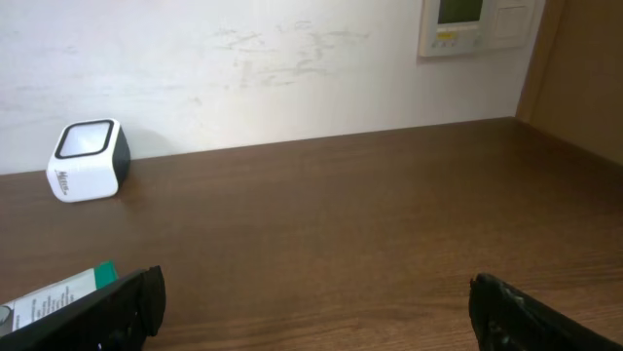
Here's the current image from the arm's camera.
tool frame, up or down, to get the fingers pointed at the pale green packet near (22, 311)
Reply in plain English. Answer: In the gripper's frame, the vertical direction toward the pale green packet near (22, 311) is down.
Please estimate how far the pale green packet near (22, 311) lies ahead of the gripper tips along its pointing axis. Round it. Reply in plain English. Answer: Along the tool axis, the pale green packet near (22, 311) sits beyond the tool tip by 13cm.
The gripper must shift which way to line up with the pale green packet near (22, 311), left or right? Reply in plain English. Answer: Relative to my fingers, the pale green packet near (22, 311) is on my left.
